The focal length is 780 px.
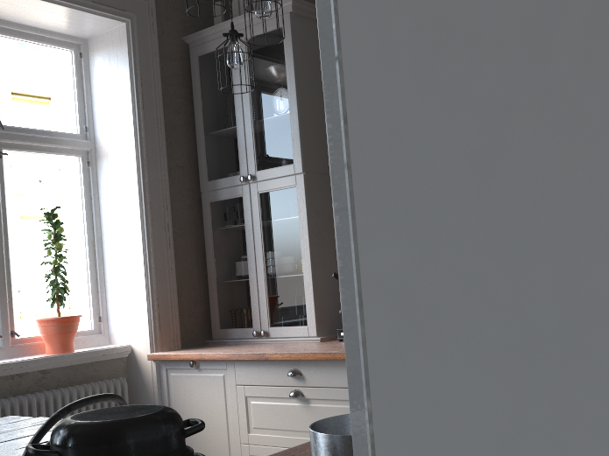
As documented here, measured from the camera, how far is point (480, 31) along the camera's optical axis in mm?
370

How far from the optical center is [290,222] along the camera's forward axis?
171 inches

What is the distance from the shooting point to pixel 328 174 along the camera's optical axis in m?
4.46

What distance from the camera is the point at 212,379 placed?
13.4ft

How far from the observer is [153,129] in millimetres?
4560

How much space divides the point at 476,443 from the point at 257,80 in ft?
14.0

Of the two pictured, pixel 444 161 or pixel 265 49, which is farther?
pixel 265 49

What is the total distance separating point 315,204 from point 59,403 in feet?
5.69

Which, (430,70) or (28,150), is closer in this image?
(430,70)

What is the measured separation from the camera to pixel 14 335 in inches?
164

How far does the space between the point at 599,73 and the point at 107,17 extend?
4.41 metres

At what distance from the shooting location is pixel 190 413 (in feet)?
13.7

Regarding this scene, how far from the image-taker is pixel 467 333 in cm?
37

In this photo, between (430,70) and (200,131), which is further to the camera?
(200,131)

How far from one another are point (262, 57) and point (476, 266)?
4236 mm

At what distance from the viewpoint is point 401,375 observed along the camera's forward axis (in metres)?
0.39

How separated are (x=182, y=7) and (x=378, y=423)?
4807mm

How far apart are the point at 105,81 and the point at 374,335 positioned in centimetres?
450

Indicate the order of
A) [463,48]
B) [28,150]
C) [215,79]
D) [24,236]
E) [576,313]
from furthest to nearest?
[24,236] > [215,79] > [28,150] > [463,48] > [576,313]

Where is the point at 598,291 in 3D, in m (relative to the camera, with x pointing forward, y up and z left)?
(0.33, -0.03, -0.13)

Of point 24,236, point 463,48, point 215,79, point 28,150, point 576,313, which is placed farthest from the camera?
point 24,236

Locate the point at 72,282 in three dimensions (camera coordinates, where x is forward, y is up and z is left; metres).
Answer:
(8.67, -0.61, 2.61)

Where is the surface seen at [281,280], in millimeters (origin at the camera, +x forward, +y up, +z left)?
(4379, -298, 129)
